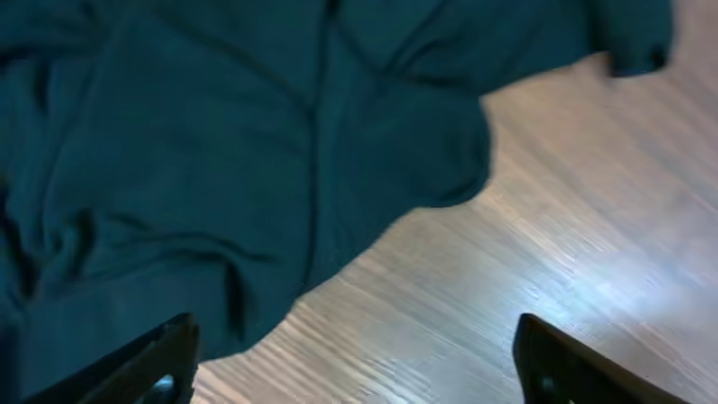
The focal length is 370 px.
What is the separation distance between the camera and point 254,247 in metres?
0.21

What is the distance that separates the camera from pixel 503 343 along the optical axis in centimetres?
26.6

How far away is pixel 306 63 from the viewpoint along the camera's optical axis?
0.19 m

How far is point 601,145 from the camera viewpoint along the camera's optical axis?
24.4cm

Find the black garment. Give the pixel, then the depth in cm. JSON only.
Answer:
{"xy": [224, 146], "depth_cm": 19.4}

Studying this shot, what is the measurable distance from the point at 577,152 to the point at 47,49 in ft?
1.05

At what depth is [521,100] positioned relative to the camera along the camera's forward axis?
0.760 ft

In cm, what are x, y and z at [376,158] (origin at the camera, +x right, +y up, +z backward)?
(0.9, 2.4, -19.9)

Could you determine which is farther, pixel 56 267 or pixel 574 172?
pixel 574 172

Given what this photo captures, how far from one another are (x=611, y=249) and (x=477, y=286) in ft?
0.34

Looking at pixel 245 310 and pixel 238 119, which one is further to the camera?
pixel 245 310

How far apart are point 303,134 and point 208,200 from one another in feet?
0.21

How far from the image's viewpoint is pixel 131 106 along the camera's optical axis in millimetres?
185

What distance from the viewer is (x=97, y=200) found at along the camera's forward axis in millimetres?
195

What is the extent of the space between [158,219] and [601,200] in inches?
11.23

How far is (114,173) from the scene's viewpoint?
19.3 cm

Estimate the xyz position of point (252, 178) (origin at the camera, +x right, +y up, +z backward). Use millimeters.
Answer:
(-58, 13, -200)

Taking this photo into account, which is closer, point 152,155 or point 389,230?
point 152,155
